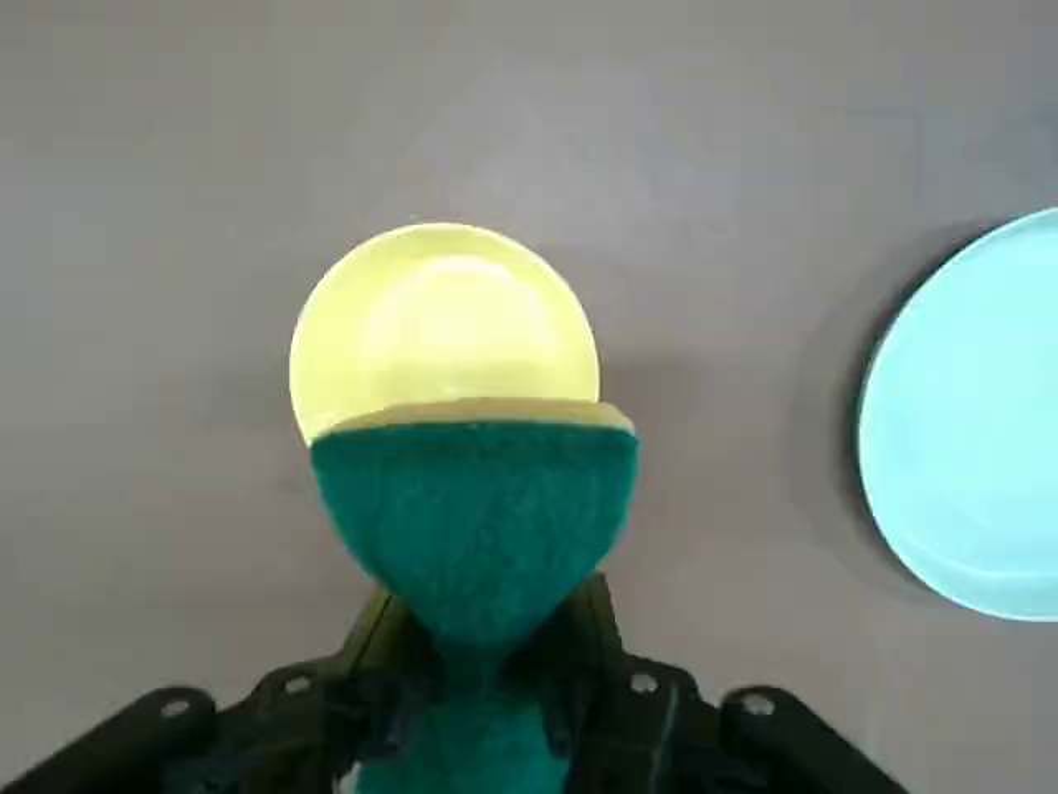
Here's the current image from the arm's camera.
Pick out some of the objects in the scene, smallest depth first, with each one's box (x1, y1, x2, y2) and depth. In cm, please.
yellow bowl: [289, 223, 598, 443], 28.0 cm
light blue plate: [858, 208, 1058, 620], 29.0 cm

